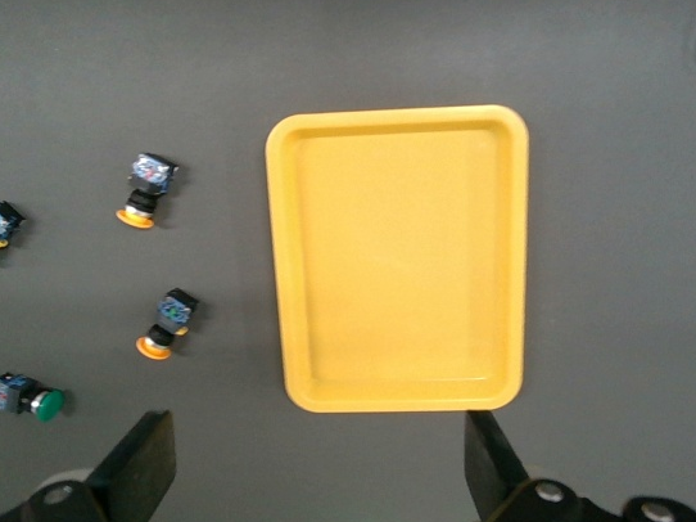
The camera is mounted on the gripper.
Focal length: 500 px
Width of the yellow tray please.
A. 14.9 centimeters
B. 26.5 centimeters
B.
